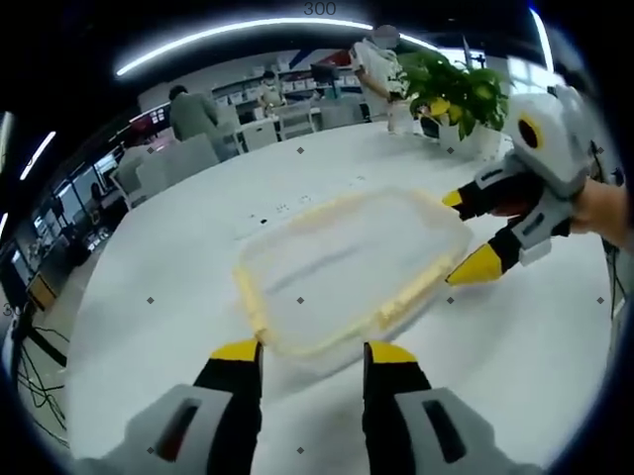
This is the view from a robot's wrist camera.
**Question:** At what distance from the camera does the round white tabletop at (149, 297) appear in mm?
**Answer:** ~235 mm

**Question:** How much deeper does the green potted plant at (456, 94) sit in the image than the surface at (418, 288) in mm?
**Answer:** ~194 mm

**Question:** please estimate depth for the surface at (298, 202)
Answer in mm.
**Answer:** ~361 mm

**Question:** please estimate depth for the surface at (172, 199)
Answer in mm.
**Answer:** ~558 mm

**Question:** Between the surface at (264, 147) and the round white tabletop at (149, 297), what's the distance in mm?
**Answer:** ~764 mm

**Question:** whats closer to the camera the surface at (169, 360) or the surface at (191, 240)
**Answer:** the surface at (169, 360)

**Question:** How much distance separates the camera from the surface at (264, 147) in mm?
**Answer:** ~813 mm

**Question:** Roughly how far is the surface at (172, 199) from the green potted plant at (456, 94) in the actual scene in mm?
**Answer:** ~868 mm

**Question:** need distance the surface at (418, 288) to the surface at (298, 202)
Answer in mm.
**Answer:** ~279 mm

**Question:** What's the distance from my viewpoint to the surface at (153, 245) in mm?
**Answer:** ~349 mm

